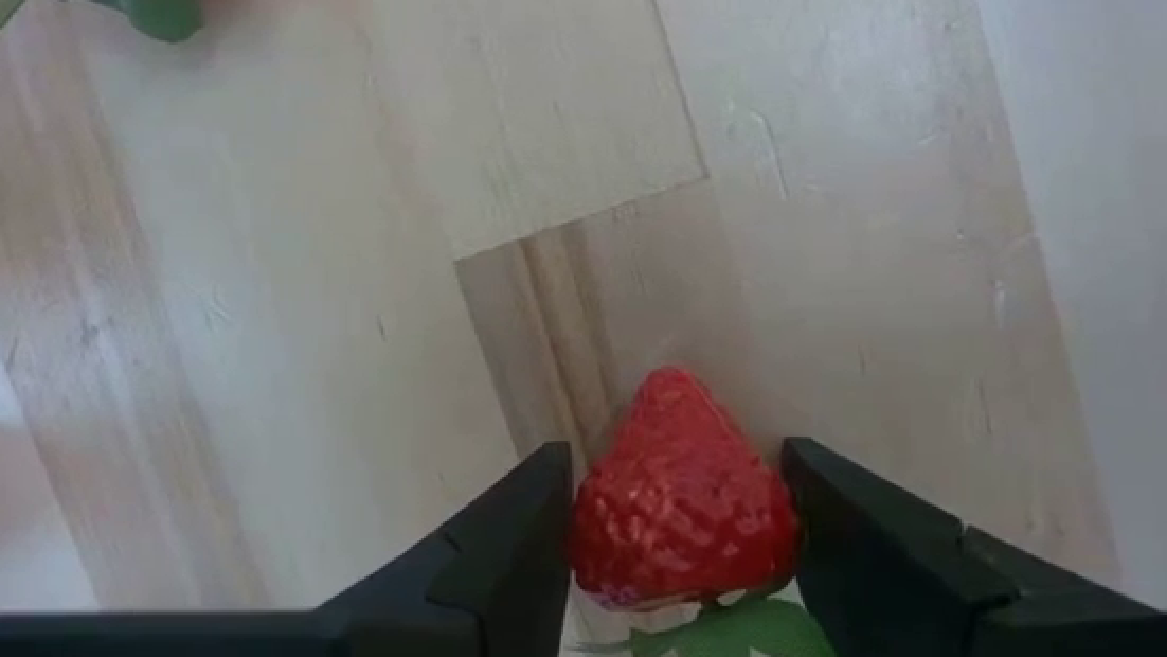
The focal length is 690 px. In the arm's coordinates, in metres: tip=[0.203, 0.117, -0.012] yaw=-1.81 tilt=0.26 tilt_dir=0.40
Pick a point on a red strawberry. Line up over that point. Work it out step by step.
Red strawberry: at (678, 499)
Going straight down, the gripper lands at: (679, 464)
Offset right in the image: about 0.001 m
Offset up in the image: about 0.000 m
Image right, in the arm's axes = (cos(yaw), sin(yaw)) = (cos(-1.81), sin(-1.81)) = (-0.237, -0.972)
Image up, in the arm's axes = (-sin(yaw), cos(yaw)) = (0.972, -0.237)
Move = offset right * image right + offset up * image up = 0.001 * (-0.237, -0.972) + 0.000 * (0.972, -0.237) = (0.000, -0.001) m
Goal = tip + move = (0.203, 0.117) + (0.000, -0.001) = (0.203, 0.116) m
Distance to move = sqrt(0.000^2 + (-0.001)^2) = 0.001 m
Lined up to begin with (within 0.02 m)? 0.001 < 0.02, so yes
